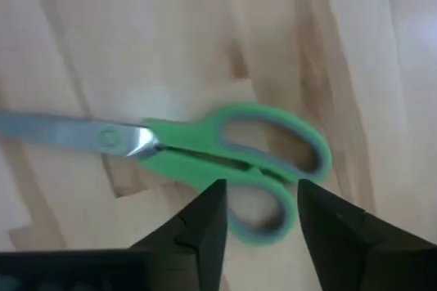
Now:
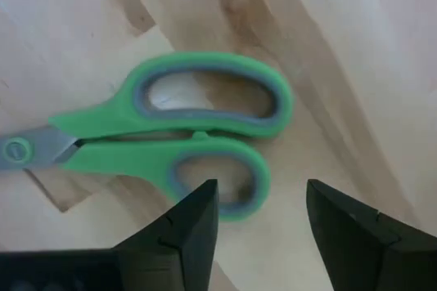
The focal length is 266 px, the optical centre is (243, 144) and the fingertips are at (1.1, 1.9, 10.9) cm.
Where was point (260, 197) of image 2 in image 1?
[284, 231]
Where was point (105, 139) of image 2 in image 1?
[183, 152]
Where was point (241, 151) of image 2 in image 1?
[280, 191]
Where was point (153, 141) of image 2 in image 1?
[215, 163]
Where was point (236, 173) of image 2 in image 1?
[269, 206]
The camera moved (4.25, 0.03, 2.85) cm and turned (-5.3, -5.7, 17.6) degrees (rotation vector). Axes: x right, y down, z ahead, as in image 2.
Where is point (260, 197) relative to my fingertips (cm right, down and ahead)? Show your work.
Match in image 1: (284, 231)
Lens distortion: small
Corrected for the turn = (284, 231) rotated by (5.3, 5.7, -17.6) degrees = (331, 186)
Parallax in x = 331 − 260 = 71 px
Pixels from centre = 331 − 243 = 88 px
Depth = (focal length × move right − pixels from centre × move ahead) / parallax = (266 × 4.25 − 88 × 2.85) / 71 = (1130.5 − 250.8) / 71 = 879.7 / 71 = 12.4 cm
Right of the camera = (x − centre x) × depth / focal length = (260 − 243) × 12.4 / 266 = 0.8 cm
Down from the camera = (y − centre y) × depth / focal length = (197 − 144) × 12.4 / 266 = 2.5 cm
Offset = (right, down, depth) − fingertips = (0.8, 2.5, 12.4) − (1.1, 1.9, 10.9) = (-0.3, 0.6, 1.5) cm
Between the fingers? maybe
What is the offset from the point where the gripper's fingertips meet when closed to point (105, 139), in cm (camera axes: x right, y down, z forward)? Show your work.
Match in image 1: (183, 152)
Lens distortion: small
Corrected for the turn = (183, 152) rotated by (5.3, 5.7, -17.6) degrees = (211, 141)
Parallax in x = 211 − 105 = 106 px
Pixels from centre = 211 − 243 = -32 px
Depth = (focal length × move right − pixels from centre × move ahead) / parallax = (266 × 4.25 − (-32) × 2.85) / 106 = (1130.5 − (-91.2)) / 106 = 1221.7 / 106 = 11.5 cm
Right of the camera = (x − centre x) × depth / focal length = (105 − 243) × 11.5 / 266 = -6.0 cm
Down from the camera = (y − centre y) × depth / focal length = (139 − 144) × 11.5 / 266 = -0.2 cm
Offset = (right, down, depth) − fingertips = (-6.0, -0.2, 11.5) − (1.1, 1.9, 10.9) = (-7.1, -2.1, 0.6) cm
Between the fingers? no
